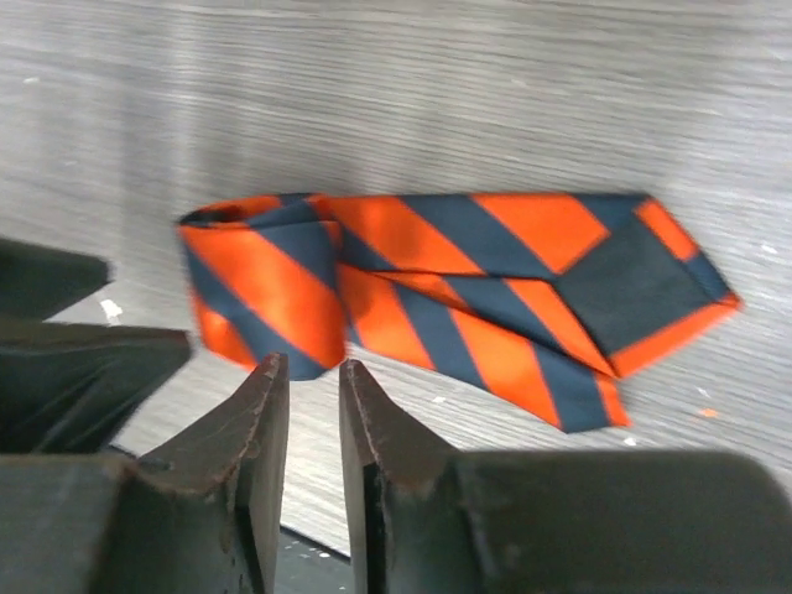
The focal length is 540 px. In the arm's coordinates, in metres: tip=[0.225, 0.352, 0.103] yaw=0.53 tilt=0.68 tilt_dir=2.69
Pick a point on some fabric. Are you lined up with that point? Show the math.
Fabric: pixel (531, 293)
Going straight down, the gripper lands at: (399, 286)
Error right in the picture: about 0.051 m
Error up in the picture: about 0.002 m
Picture right, in the arm's axes = (cos(yaw), sin(yaw)) = (cos(0.53), sin(0.53)) = (0.863, 0.506)
Picture up, in the arm's axes = (-sin(yaw), cos(yaw)) = (-0.506, 0.863)
Move = error right * picture right + error up * picture up = 0.051 * (0.863, 0.506) + 0.002 * (-0.506, 0.863) = (0.043, 0.028) m
Target = tip + move = (0.225, 0.352) + (0.043, 0.028) = (0.268, 0.380) m
Length of the move = sqrt(0.043^2 + 0.028^2) = 0.051 m
Lined up (within 0.02 m)? 0.051 >= 0.02, so no
